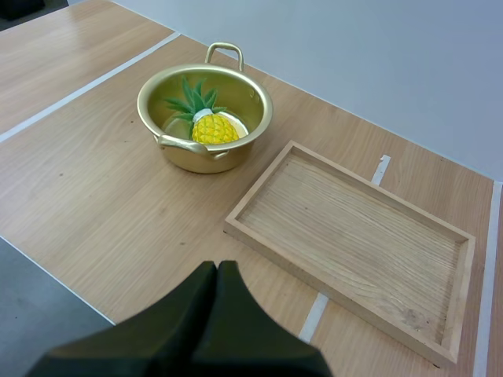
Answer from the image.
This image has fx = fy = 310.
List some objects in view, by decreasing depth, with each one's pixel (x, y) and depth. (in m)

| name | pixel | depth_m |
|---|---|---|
| gold metal pot | [245, 99] | 0.441 |
| yellow toy pineapple | [207, 126] | 0.378 |
| wooden tray | [401, 269] | 0.351 |

